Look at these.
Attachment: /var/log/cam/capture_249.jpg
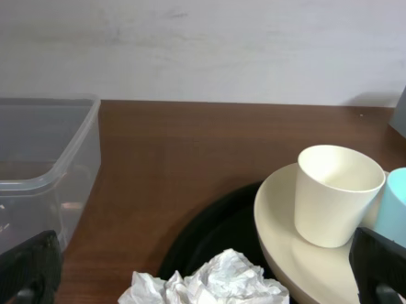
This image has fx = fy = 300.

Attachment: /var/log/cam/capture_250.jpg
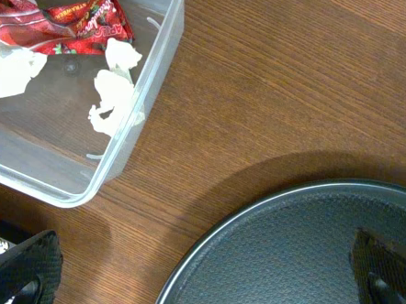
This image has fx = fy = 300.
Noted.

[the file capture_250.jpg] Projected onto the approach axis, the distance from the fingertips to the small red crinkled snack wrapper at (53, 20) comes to 21.4 cm.
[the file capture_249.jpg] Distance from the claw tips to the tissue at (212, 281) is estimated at 13.3 cm.
